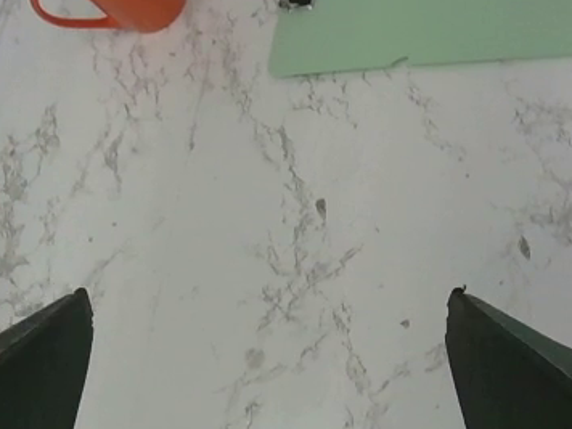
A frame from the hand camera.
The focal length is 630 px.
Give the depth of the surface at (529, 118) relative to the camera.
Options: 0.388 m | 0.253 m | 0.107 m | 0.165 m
0.388 m
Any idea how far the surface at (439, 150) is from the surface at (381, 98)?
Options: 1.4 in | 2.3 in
2.3 in
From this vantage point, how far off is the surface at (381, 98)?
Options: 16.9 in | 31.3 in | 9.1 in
16.9 in
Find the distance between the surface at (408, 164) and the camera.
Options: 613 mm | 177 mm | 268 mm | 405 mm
405 mm
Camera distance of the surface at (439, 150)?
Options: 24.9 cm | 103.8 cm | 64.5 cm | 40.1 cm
40.1 cm
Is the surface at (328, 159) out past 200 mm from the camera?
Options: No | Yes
Yes
